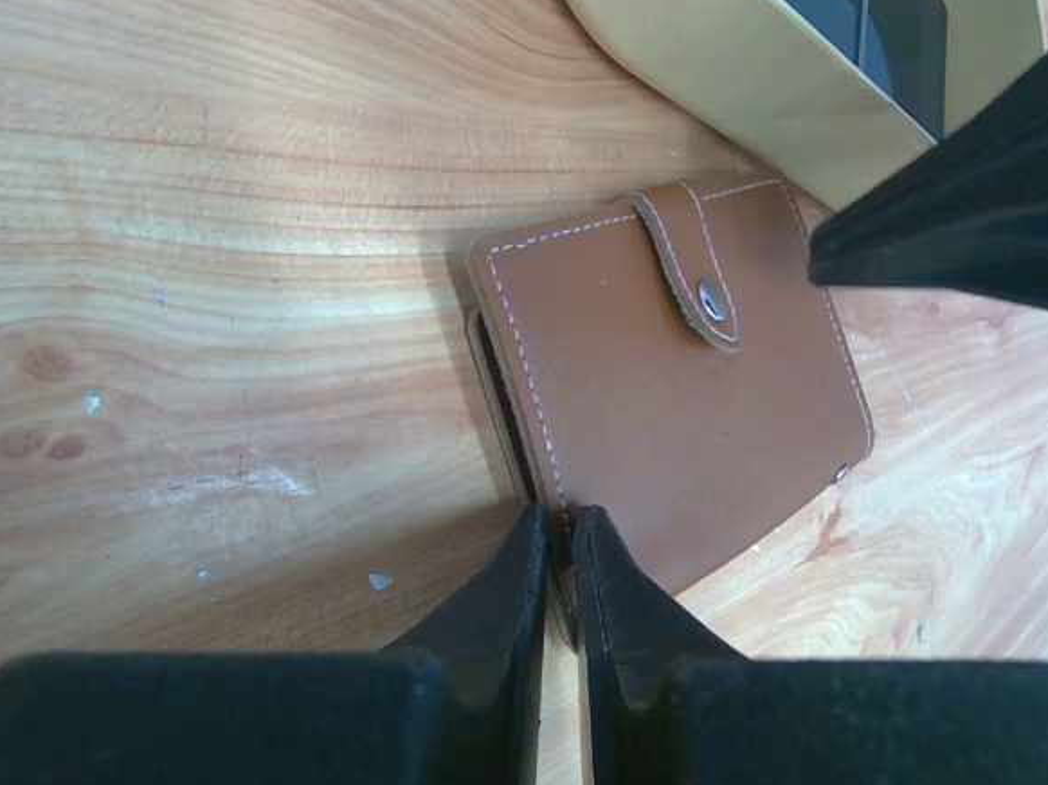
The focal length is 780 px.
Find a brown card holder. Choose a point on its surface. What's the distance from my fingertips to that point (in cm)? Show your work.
Where the fingertips would meet: at (566, 522), depth: about 14.9 cm
Brown card holder: at (665, 364), depth: about 16.7 cm
Ahead = object depth - fingertip depth = 16.7 - 14.9 = 1.8 cm
Right of the fingertips: about 2.1 cm
Down from the fingertips: about -3.2 cm
Total distance = sqrt(ahead^2 + right^2 + down^2) = sqrt(1.8^2 + 2.1^2 + (-3.2)^2) = 4.2 cm
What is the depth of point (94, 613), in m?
0.10
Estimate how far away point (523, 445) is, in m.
0.14
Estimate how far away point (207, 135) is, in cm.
11.6
